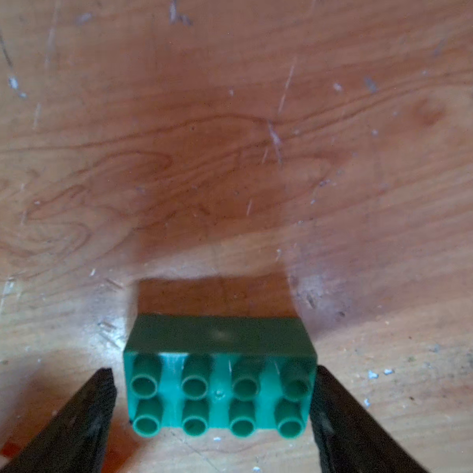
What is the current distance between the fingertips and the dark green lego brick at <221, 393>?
5 mm

